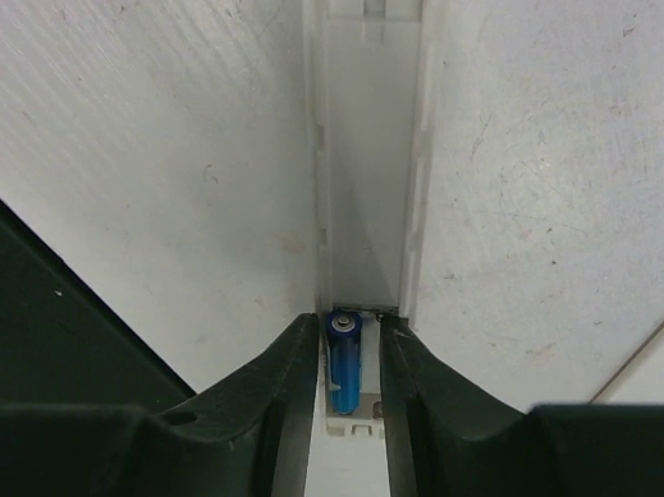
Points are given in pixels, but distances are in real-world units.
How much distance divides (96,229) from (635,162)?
0.160 meters

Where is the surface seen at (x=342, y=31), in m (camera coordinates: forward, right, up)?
(0.102, 0.002, 0.044)

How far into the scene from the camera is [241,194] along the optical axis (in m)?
0.148

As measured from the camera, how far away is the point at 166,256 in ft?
0.527

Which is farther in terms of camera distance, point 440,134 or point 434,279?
point 434,279

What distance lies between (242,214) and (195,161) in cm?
2.0

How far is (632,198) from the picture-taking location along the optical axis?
0.147 meters

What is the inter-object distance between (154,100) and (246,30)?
0.031 meters

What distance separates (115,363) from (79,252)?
0.050 meters

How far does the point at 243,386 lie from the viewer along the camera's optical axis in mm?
88

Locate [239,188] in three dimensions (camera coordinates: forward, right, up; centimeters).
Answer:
(14.7, -2.6, 1.7)

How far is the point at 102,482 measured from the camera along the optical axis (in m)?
0.032

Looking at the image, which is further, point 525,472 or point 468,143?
point 468,143

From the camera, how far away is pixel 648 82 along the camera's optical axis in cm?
12.8

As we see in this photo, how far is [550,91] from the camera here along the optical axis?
0.130 metres

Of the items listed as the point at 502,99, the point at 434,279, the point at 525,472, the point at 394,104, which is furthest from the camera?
the point at 434,279

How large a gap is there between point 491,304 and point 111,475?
0.153 metres

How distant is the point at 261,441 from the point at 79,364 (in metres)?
0.149

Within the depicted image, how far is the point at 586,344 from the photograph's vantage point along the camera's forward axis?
180 mm

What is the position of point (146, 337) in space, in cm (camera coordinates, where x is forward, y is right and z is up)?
(18.1, -6.6, -3.2)

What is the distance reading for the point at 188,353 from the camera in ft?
0.605

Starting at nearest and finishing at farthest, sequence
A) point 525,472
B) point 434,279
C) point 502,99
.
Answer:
1. point 525,472
2. point 502,99
3. point 434,279
